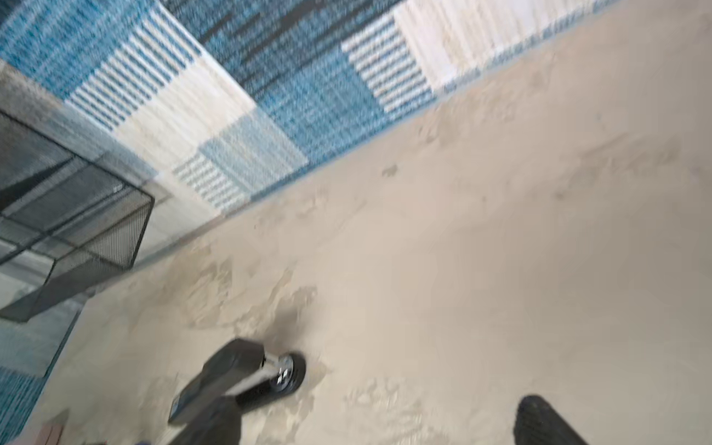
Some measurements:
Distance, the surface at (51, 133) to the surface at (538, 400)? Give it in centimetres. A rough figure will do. 69
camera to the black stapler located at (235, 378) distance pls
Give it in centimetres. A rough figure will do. 33
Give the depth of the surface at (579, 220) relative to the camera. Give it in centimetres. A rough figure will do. 27
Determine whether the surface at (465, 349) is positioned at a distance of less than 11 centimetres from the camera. No.
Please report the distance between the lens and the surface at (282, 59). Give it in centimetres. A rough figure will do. 46
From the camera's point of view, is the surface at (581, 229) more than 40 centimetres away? No.
